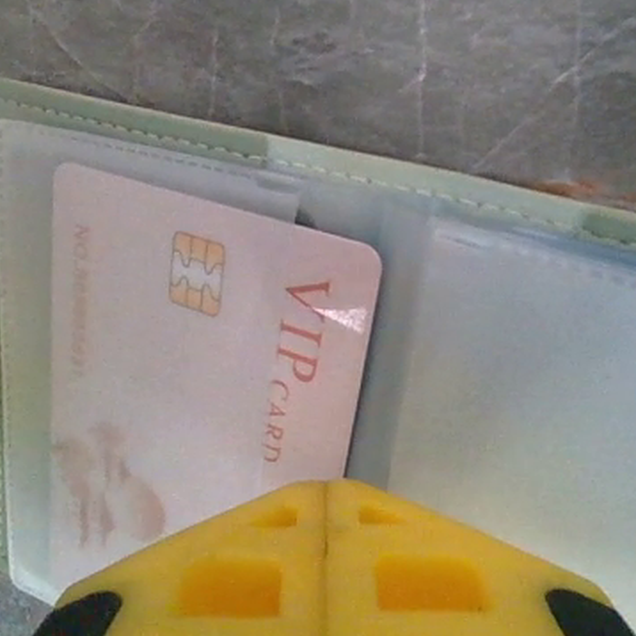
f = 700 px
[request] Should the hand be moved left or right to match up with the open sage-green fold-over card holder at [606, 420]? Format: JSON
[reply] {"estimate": "right"}
